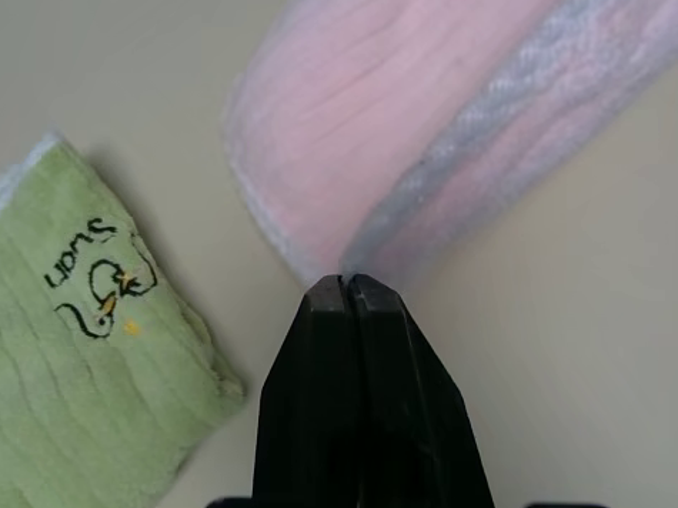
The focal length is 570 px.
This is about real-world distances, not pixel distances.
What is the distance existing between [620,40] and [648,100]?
0.144 ft

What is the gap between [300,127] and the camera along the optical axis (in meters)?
0.262

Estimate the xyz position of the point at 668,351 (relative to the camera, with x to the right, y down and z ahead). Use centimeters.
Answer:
(11.8, 3.5, 21.1)

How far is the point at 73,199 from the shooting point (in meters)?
0.237

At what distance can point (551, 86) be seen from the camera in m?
0.195

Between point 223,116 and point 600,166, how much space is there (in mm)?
173

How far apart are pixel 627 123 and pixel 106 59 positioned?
266 mm

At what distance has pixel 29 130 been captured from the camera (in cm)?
31.0

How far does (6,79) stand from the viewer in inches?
12.75

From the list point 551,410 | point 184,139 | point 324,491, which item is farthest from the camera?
point 184,139

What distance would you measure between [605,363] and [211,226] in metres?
0.175

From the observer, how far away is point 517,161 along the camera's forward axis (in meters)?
0.199

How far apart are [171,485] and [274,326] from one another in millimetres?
82

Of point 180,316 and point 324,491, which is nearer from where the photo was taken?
point 324,491

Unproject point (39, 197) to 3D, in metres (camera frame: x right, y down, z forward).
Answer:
(-0.132, -0.025, 0.238)

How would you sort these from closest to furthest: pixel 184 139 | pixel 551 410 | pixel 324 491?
pixel 324 491 → pixel 551 410 → pixel 184 139

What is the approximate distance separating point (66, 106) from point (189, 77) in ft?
0.258

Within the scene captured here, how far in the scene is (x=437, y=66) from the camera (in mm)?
252

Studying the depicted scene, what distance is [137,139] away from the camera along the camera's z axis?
28.9 cm

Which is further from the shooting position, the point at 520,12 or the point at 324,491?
the point at 520,12

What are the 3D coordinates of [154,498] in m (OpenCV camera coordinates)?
(-0.076, 0.101, 0.228)

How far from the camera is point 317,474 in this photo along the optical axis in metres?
0.069
